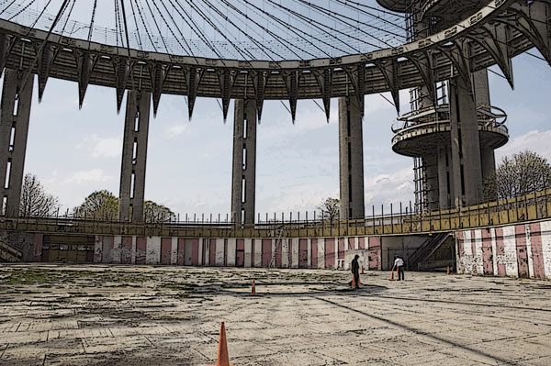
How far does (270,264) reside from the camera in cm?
5234

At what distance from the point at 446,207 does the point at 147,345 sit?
5716 cm

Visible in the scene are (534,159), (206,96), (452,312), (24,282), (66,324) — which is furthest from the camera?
(206,96)

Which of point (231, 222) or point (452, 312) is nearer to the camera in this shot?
point (452, 312)

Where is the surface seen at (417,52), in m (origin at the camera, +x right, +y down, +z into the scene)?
(15.72, -14.45, 48.16)

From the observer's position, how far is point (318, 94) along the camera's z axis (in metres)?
61.9

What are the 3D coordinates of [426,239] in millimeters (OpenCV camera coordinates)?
(15623, 5888, 44938)

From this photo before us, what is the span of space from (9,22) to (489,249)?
51293 mm

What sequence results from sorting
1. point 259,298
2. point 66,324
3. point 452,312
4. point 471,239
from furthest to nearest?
point 471,239, point 259,298, point 452,312, point 66,324

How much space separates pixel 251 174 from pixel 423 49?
1065 inches

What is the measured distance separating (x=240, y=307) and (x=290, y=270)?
32.6 metres

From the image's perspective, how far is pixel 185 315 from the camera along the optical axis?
12.5m

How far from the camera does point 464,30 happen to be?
134ft

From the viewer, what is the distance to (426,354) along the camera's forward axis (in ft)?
25.3

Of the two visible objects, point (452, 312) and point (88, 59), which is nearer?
point (452, 312)

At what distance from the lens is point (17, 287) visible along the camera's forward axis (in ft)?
64.0

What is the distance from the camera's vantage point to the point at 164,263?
53.4m

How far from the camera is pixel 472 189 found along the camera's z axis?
48.3 meters

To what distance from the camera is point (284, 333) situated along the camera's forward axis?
31.8 ft

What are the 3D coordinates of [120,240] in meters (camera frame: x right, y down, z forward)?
(-18.61, 6.96, 52.25)

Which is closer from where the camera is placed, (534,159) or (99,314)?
(99,314)

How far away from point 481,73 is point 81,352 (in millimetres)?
66413

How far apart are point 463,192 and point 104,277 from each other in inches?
1540
